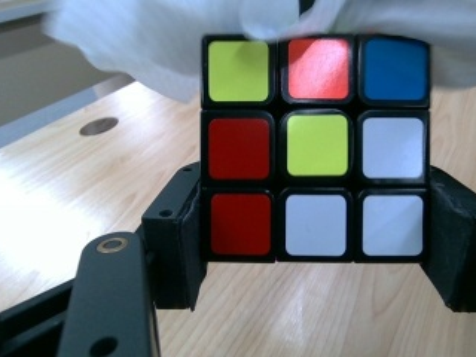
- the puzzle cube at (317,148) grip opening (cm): 6
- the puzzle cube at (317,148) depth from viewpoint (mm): 83
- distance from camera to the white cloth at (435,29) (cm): 8
